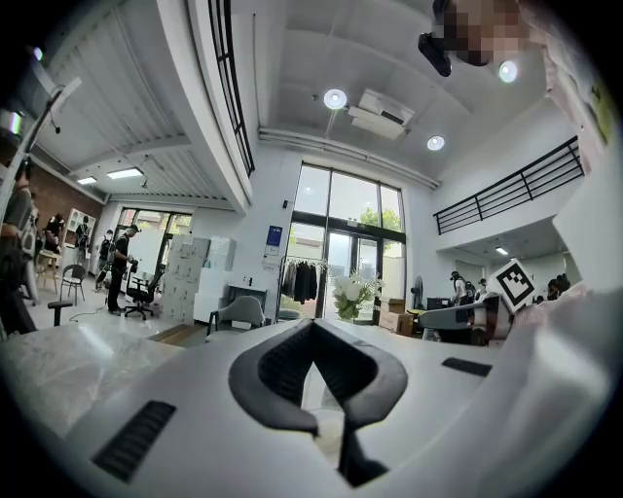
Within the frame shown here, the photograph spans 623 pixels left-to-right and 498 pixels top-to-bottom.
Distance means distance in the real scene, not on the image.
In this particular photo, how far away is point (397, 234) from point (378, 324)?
8.627ft

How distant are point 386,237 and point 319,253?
6.746ft

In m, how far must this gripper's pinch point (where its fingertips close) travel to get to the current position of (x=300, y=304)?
3.348

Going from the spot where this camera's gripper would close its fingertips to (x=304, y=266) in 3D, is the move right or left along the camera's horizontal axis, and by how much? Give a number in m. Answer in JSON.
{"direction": "left", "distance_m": 0.152}

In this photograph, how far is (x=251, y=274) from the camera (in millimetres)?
2930

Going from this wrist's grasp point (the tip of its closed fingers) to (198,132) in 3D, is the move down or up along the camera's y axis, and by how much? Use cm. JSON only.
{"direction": "up", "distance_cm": 129.5}

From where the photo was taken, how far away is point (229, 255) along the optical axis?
2.704 metres

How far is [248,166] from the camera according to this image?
3140mm

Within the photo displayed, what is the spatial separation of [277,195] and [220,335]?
3131 mm

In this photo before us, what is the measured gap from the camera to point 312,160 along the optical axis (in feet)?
12.903

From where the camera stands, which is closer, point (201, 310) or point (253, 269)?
point (201, 310)

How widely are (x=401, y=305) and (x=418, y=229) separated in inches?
96.80

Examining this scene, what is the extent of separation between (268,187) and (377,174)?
3.312 meters

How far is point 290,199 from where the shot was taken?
11.390ft

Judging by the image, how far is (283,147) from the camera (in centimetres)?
376.5

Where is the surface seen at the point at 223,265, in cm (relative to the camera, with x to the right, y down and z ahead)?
(-167.4, 30.7, 256.3)

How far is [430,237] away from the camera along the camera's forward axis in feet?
13.216

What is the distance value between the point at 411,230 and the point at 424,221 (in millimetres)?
833

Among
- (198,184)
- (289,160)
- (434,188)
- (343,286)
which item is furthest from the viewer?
(434,188)

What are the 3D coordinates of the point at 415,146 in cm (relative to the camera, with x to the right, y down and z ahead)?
(342.6, -340.0, 368.9)

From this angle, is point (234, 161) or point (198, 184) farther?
point (198, 184)

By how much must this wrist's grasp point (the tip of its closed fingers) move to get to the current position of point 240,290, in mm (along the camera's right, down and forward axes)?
(-1349, 737, 2494)

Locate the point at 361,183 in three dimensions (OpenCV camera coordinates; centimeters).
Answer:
(158.1, -207.4, 428.9)

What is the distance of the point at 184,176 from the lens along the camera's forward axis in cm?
218.7

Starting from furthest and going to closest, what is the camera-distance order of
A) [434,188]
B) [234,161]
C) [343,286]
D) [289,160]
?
[434,188]
[289,160]
[234,161]
[343,286]

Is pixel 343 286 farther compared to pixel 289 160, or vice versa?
pixel 289 160

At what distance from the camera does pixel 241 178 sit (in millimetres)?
2346
